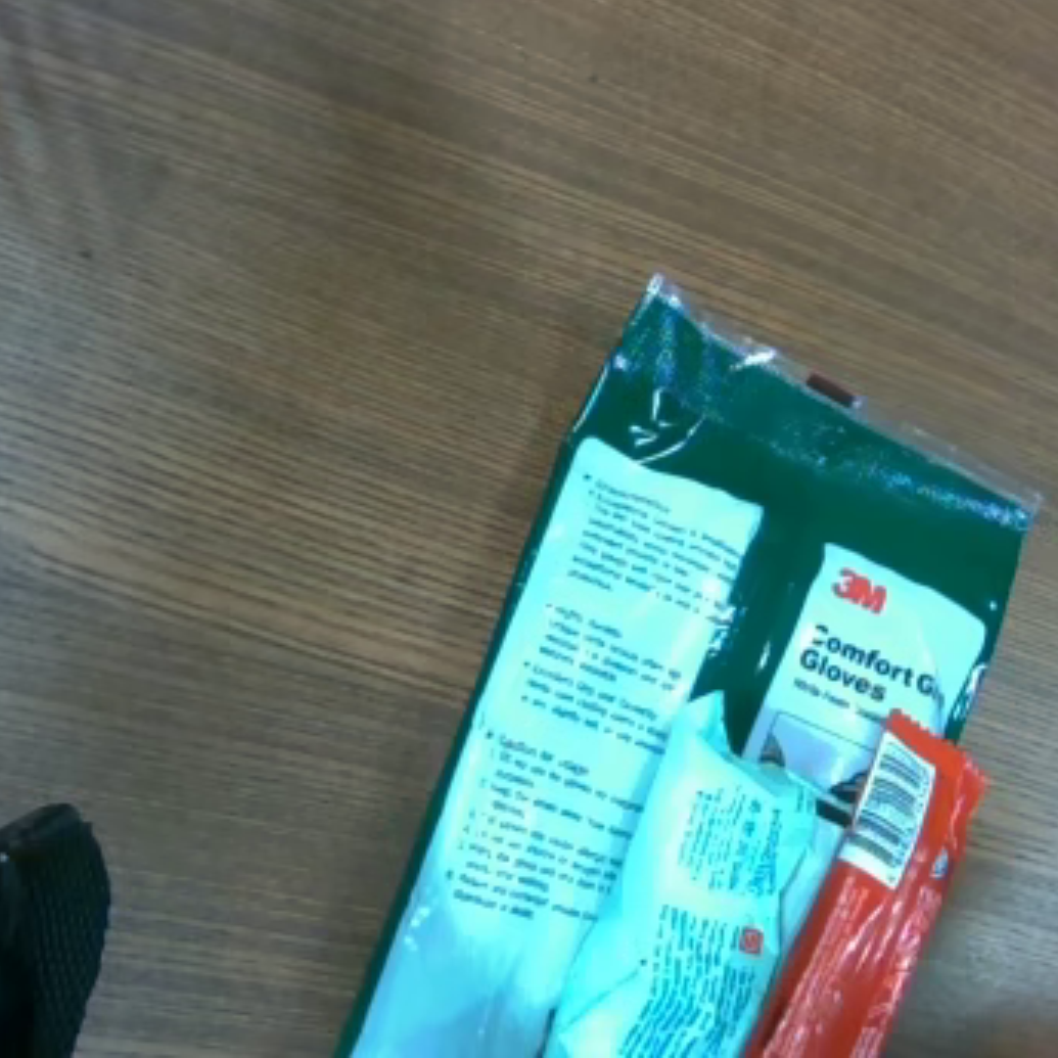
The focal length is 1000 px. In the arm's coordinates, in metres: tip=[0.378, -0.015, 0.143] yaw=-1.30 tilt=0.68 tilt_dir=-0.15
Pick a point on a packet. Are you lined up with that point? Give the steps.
Packet: pixel (768, 556)
Going straight down, the gripper lands at: (415, 742)
Error right in the picture ≈ 0.087 m
Error up in the picture ≈ 0.048 m
Picture right, in the arm's axes = (cos(yaw), sin(yaw)) = (cos(-1.30), sin(-1.30)) = (0.267, -0.964)
Picture up, in the arm's axes = (-sin(yaw), cos(yaw)) = (0.964, 0.267)
Move = error right × picture right + error up × picture up = 0.087 × (0.267, -0.964) + 0.048 × (0.964, 0.267) = (0.070, -0.071) m
Goal = tip + move = (0.378, -0.015) + (0.070, -0.071) = (0.448, -0.086) m
Distance to move = √(0.070² + (-0.071)²) = 0.100 m
Lined up (within 0.02 m)? 0.100 ≥ 0.02, so no
